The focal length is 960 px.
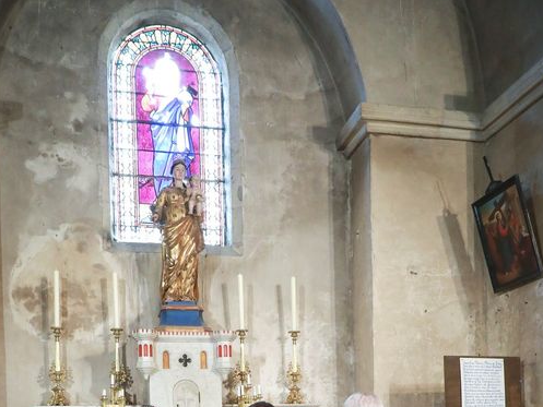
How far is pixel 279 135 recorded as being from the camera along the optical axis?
32.8ft

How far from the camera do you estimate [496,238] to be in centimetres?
896

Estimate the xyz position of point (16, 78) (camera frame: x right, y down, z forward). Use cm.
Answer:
(-247, -122, 934)

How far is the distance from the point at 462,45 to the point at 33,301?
4.98m

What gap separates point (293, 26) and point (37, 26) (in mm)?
2700

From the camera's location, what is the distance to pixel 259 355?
940 cm

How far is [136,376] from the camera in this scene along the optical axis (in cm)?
889

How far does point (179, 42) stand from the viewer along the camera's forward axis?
10308mm

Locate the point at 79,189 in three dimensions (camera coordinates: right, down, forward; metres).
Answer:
(-1.86, -0.14, 9.29)

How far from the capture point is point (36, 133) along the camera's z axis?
9259mm

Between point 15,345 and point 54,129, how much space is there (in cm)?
212

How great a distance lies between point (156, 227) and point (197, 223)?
0.56 metres

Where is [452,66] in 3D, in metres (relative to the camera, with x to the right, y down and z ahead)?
(1.85, -1.40, 9.86)

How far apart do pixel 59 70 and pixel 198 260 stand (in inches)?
92.8

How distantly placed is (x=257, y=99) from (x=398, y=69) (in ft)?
4.89

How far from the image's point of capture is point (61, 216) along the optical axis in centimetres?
915

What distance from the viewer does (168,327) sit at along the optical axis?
28.0 ft

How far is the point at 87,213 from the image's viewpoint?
925 cm
